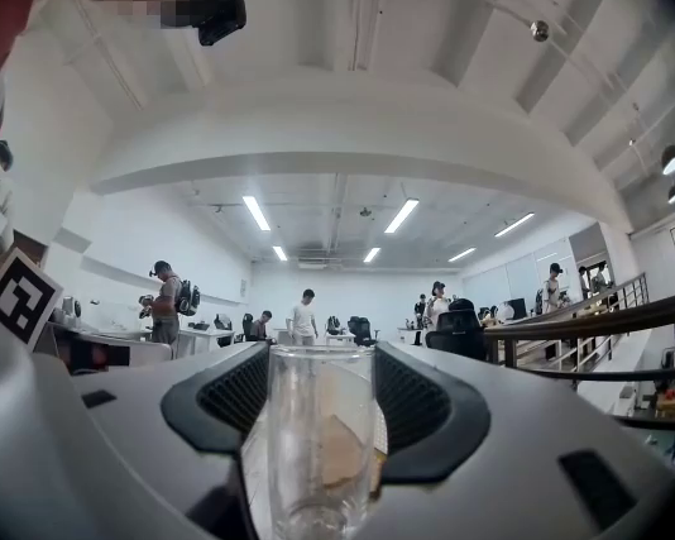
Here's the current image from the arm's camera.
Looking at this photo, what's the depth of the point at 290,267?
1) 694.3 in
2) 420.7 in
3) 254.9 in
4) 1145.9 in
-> 3
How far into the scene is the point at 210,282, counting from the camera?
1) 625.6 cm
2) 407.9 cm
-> 2
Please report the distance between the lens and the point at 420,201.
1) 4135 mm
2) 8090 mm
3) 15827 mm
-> 1
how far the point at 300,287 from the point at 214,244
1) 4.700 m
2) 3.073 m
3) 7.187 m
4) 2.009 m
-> 2
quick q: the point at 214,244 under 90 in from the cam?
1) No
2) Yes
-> 1
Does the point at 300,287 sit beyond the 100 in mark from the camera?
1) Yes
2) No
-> 1
